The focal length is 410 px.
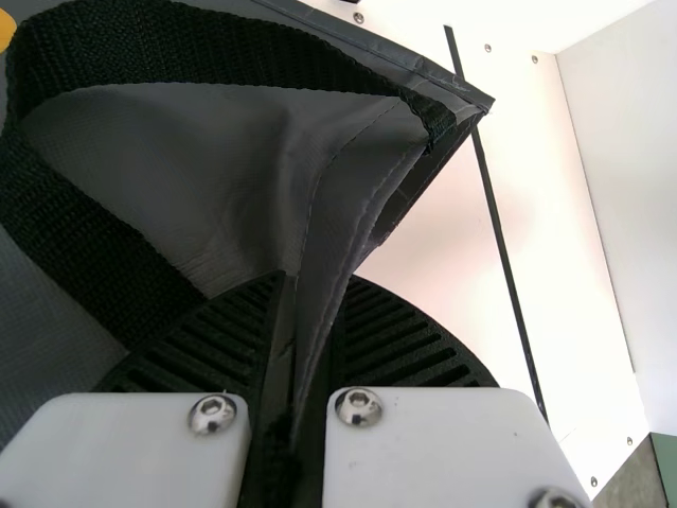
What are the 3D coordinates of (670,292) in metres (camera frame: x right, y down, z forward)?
(0.545, 0.063, 0.673)

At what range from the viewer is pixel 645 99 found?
65.1 centimetres

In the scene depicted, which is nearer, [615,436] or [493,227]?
[493,227]

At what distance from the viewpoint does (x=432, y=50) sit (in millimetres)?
541

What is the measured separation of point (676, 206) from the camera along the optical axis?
2.100ft

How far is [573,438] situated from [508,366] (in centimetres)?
18.8

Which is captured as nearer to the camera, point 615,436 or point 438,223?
point 438,223

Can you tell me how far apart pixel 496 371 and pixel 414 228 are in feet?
0.704

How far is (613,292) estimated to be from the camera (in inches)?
29.13

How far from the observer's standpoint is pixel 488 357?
1.697 ft

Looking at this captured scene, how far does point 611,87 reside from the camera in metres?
0.686

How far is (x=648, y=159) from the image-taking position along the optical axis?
2.163 feet

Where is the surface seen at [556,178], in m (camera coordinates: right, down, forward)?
(0.363, -0.125, 0.680)

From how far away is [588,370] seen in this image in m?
0.653

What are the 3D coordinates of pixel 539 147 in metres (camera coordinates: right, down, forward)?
(0.326, -0.172, 0.663)

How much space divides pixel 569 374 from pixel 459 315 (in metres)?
0.260

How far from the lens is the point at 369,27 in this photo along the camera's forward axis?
0.480m

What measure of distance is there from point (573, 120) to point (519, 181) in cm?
24.1

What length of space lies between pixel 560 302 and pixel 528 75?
374 millimetres

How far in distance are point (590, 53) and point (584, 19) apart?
0.079 meters

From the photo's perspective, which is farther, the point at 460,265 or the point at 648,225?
the point at 648,225

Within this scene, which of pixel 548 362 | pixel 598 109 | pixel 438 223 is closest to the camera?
pixel 438 223

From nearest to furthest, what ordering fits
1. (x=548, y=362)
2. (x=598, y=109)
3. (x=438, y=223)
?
(x=438, y=223) → (x=548, y=362) → (x=598, y=109)
